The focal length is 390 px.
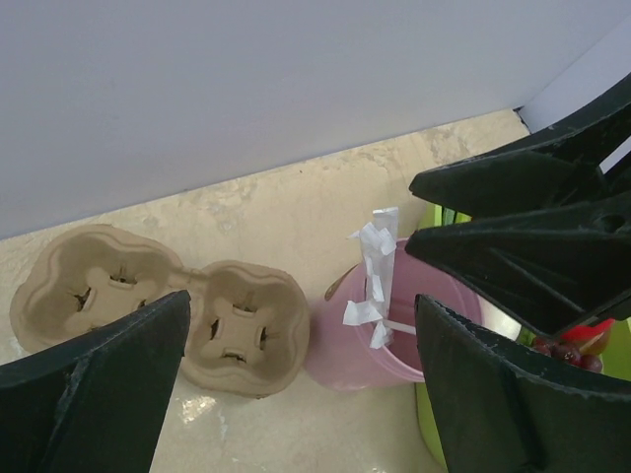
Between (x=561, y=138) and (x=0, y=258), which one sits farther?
(x=0, y=258)

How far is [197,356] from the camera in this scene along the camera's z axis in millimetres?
308

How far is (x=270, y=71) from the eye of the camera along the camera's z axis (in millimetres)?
325

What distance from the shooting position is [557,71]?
0.664 metres

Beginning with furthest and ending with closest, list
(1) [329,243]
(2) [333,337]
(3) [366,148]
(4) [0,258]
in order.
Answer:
(3) [366,148]
(1) [329,243]
(4) [0,258]
(2) [333,337]

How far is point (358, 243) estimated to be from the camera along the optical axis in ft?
1.548

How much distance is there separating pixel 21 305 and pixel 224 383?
0.495ft

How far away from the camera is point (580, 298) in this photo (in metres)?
0.162

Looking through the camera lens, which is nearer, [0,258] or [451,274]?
[451,274]

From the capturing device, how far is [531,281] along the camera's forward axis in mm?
169

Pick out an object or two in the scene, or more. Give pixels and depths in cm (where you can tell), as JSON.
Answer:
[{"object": "pink cup", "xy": [394, 330]}, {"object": "carrier", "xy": [201, 296], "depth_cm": 31.5}]

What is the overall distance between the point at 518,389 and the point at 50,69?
0.945 feet

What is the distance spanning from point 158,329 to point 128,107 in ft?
0.752

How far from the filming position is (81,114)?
270 mm

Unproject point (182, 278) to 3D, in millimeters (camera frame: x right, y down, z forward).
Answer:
(-114, 32, 316)

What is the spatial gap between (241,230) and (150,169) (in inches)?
4.39

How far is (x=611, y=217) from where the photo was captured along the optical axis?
141 millimetres

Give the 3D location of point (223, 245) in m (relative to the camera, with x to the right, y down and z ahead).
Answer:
(-0.105, 0.007, 0.410)
